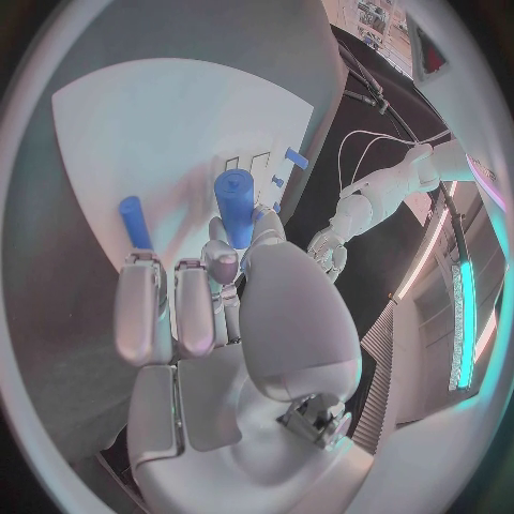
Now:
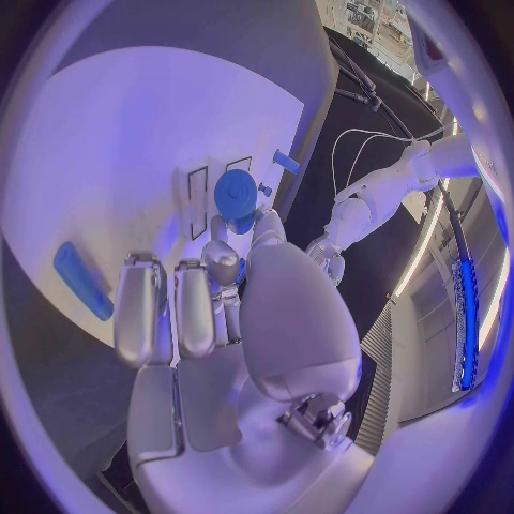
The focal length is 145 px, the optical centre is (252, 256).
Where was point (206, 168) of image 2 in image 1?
[238, 159]
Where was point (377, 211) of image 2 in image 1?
[378, 208]
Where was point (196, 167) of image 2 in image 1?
[232, 157]
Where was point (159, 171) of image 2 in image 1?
[206, 157]
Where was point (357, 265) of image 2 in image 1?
[358, 259]
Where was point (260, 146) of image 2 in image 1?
[276, 144]
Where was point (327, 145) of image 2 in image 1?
[334, 143]
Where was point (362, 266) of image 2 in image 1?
[365, 263]
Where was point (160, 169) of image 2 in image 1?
[207, 156]
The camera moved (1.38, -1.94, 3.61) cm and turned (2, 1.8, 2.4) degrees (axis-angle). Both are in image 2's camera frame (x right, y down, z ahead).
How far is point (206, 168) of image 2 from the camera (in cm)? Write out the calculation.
Match in image 1: (238, 159)
Lens distortion: too large to triangulate
Estimated depth: about 9.9 cm
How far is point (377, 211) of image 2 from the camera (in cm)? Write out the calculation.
Match in image 1: (378, 208)
Lens distortion: too large to triangulate
Estimated depth: about 26.8 cm
